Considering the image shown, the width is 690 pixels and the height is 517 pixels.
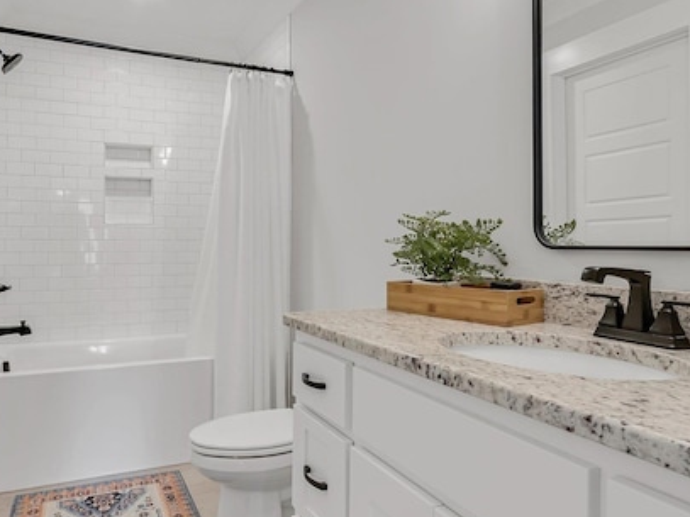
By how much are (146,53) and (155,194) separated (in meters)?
1.24

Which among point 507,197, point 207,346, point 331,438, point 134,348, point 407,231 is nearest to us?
point 331,438

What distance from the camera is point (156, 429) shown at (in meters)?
2.52

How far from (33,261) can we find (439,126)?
2.61m

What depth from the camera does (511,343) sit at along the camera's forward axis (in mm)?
1245

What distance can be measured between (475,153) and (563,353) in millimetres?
742

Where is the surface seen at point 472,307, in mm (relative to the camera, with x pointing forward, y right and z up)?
(1403, 320, -128)

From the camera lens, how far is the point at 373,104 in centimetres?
221

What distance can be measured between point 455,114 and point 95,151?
2.48 m

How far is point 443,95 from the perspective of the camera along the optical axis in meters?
1.84

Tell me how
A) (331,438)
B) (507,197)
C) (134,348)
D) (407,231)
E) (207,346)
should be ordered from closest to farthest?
1. (331,438)
2. (507,197)
3. (407,231)
4. (207,346)
5. (134,348)

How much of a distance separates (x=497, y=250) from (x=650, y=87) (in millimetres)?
561

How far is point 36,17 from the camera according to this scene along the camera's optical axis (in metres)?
3.01

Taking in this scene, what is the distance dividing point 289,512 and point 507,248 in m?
1.31

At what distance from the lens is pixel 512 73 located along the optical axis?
1.59 metres

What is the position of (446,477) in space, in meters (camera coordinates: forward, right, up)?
(0.85, 0.16, -0.35)

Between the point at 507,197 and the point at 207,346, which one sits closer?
the point at 507,197

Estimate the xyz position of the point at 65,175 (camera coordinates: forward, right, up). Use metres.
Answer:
(3.16, -1.79, 0.54)

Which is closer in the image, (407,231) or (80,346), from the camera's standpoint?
(407,231)

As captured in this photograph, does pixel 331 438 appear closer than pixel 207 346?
Yes

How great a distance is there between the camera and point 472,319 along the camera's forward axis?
140cm

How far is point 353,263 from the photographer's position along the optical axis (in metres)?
2.36

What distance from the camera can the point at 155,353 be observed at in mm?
3329
